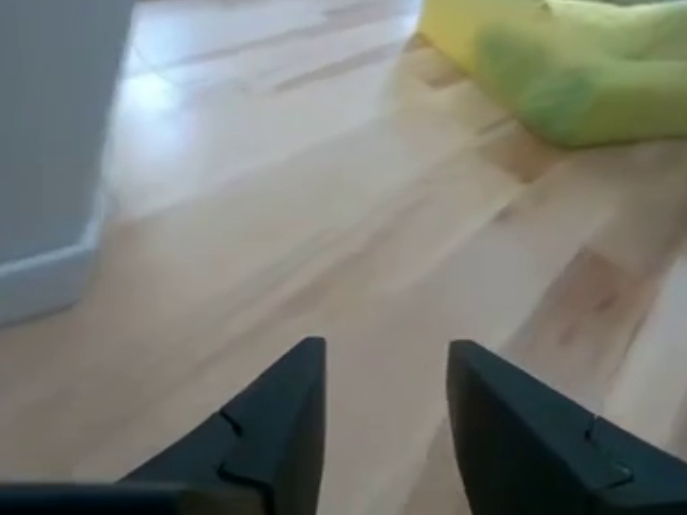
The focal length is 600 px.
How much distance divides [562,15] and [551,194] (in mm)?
125

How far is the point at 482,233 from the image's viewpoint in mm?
302

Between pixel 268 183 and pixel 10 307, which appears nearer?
pixel 10 307

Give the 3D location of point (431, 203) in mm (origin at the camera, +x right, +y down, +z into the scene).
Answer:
(44, -27, 305)

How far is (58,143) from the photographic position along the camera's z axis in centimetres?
15.7

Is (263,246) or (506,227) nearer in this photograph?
(263,246)

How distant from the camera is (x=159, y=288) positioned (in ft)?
0.678

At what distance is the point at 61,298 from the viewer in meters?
0.184

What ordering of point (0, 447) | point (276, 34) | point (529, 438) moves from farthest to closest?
point (276, 34) → point (0, 447) → point (529, 438)

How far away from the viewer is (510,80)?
0.401 meters

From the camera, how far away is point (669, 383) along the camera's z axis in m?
0.259

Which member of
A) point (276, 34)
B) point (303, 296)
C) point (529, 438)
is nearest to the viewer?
point (529, 438)

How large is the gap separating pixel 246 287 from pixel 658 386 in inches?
7.07

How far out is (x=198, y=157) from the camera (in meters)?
0.270

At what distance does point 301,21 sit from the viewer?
1.387 ft

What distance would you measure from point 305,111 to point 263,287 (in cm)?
14.3

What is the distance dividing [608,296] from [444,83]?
198mm

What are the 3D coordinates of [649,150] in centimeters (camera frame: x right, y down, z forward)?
(22.5, -7.9, 44.0)

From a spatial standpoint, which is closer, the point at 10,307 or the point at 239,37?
the point at 10,307

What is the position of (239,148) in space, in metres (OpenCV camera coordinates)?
(-0.050, -0.052, 0.285)

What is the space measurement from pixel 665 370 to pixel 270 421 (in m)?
0.248

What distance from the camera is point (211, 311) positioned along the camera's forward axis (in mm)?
207

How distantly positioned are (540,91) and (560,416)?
35.1 cm
